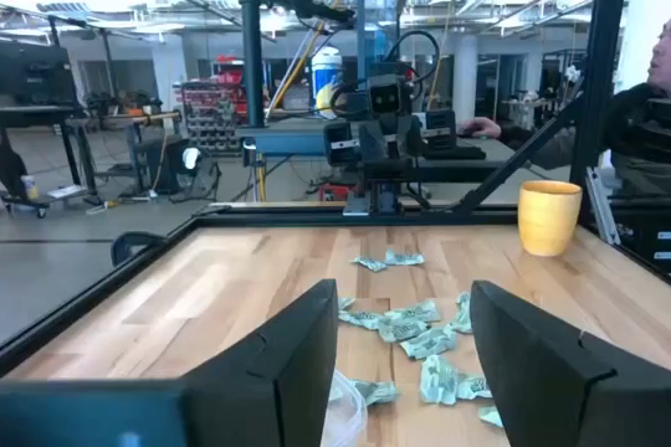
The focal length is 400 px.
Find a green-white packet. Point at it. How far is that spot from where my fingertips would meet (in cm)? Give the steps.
Where the fingertips would meet: at (406, 298), depth ≈ 11.0 cm
Green-white packet: at (438, 371), depth ≈ 30.3 cm
Forward = object depth − fingertip depth = 30.3 − 11.0 = 19.3 cm
Right of the fingertips ≈ 4.2 cm
Down from the fingertips ≈ 9.0 cm
Straight-line distance = √(forward² + right² + down²) = √(19.3² + 4.2² + 9.0²) = 21.7 cm
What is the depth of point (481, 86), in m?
3.046
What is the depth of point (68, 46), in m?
3.063
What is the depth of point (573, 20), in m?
2.824
